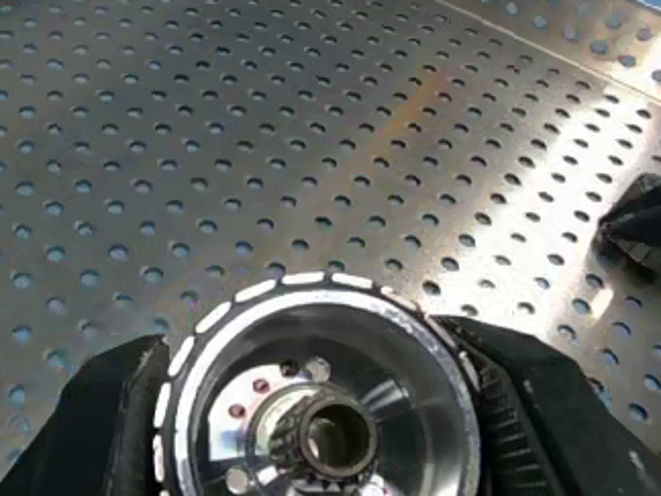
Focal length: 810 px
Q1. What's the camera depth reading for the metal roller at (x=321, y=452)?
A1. 8.4 cm

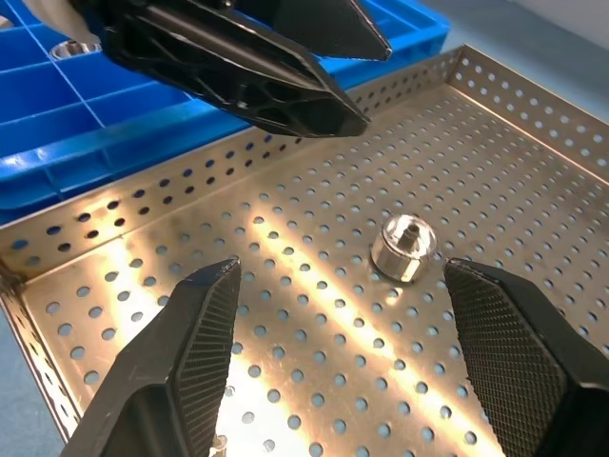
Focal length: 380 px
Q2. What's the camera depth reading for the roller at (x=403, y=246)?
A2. 22.4 cm

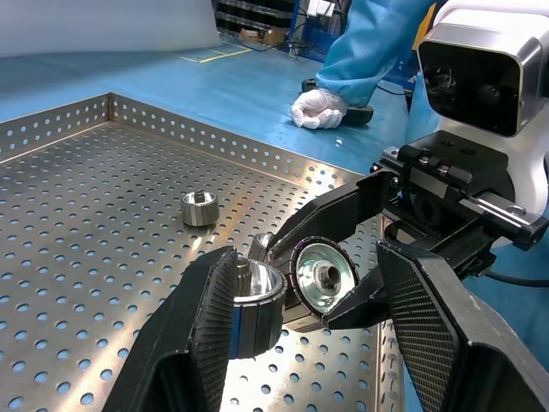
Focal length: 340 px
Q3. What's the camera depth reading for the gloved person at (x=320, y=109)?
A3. 69.0 cm

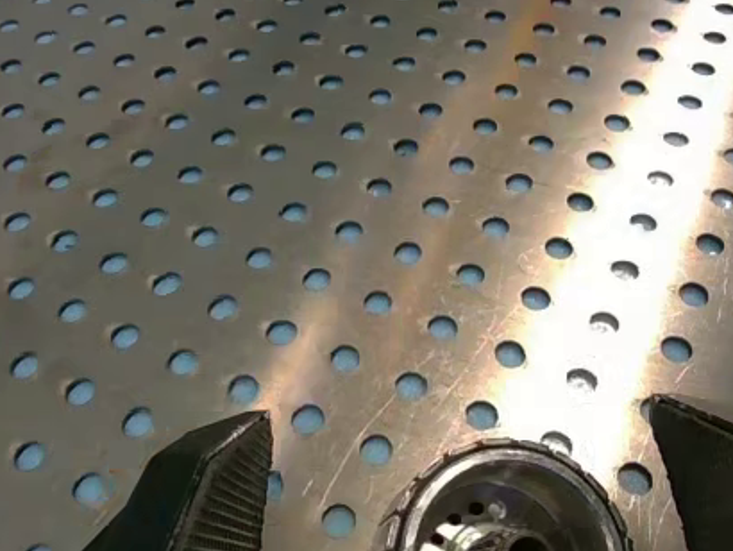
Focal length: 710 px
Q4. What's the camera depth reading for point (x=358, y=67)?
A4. 19.8 cm

